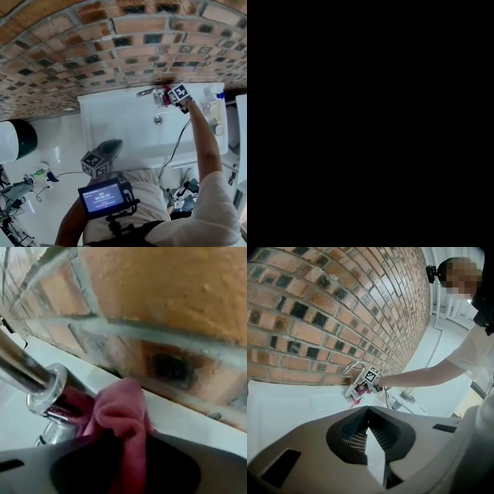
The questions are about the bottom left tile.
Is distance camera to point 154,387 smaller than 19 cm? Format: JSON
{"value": true}
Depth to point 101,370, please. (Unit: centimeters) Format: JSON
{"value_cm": 16.3}
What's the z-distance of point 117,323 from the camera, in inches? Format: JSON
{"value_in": 2.9}
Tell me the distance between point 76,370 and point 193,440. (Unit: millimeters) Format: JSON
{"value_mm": 200}
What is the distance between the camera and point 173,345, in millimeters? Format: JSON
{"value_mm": 61}
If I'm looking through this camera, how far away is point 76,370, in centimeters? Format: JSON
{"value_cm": 19.4}
